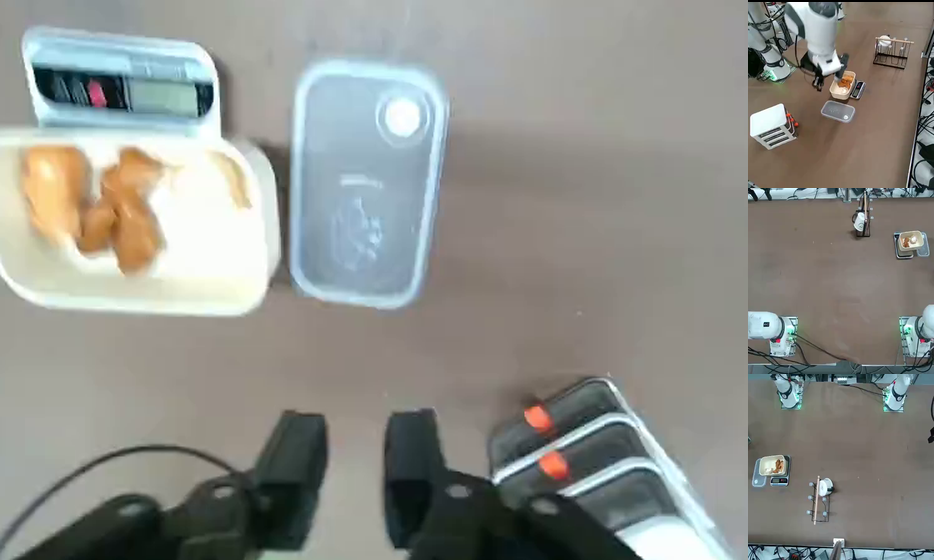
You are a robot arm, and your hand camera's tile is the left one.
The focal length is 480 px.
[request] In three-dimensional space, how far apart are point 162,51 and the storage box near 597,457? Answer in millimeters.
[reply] roughly 439 mm
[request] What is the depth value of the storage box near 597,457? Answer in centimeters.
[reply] That's 35.8 cm.
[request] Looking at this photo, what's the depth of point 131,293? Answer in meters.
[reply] Roughly 0.356 m.
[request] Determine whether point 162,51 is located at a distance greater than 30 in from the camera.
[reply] no
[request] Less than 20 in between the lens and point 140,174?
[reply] yes
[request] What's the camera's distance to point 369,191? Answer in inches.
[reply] Depth: 15.1 in.
